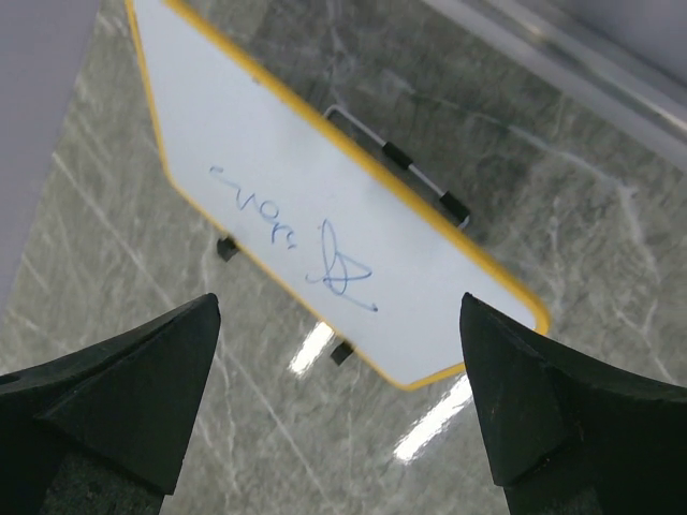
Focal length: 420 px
Depth-wise, which is further back, the point at [315, 413] or the point at [392, 359]?
A. the point at [392, 359] B. the point at [315, 413]
B
Can you see whether the point at [396, 98] or the point at [269, 356] is farther from the camera?
A. the point at [396, 98] B. the point at [269, 356]
B
does the point at [480, 458] sit closer to the lens than the point at [224, 423] does
A. Yes B. No
A
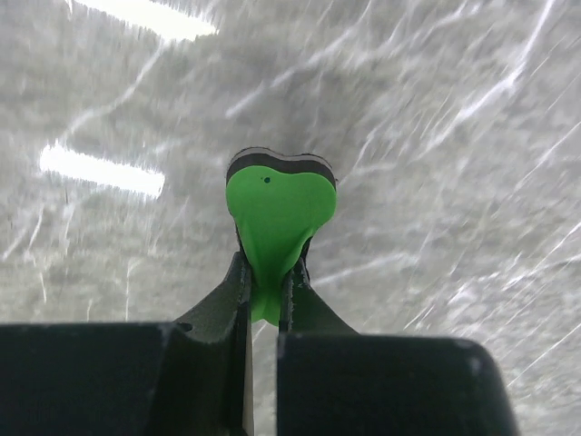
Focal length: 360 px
Depth-wise, which is further back, the point at [370, 135] or the point at [80, 57]?
A. the point at [80, 57] B. the point at [370, 135]
B
Can you see whether the point at [418, 219] or the point at [460, 306] is farther from the camera?
A. the point at [460, 306] B. the point at [418, 219]
A
does the point at [339, 60] sit closer to the lens than the point at [257, 252] does
A. No B. Yes
A
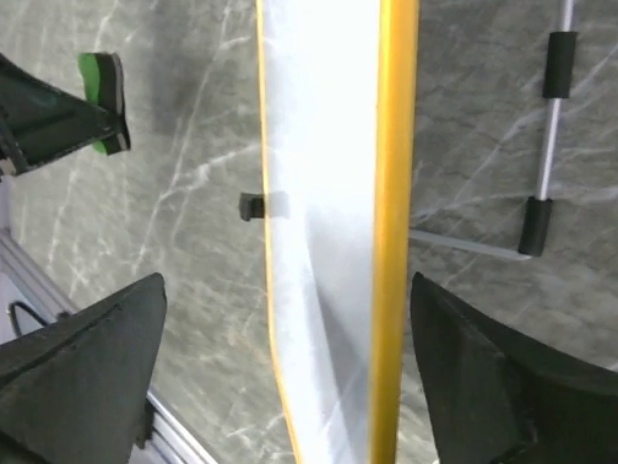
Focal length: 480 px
Depth-wise, which is further back, the point at [600, 390] or the point at [220, 320]?
A. the point at [600, 390] B. the point at [220, 320]
B
Can you see whether the point at [520, 383] or the point at [199, 49] is farther from the camera?
A. the point at [520, 383] B. the point at [199, 49]
B
does the point at [433, 195] sit closer to the lens than the point at [567, 118] does
A. Yes B. No
B
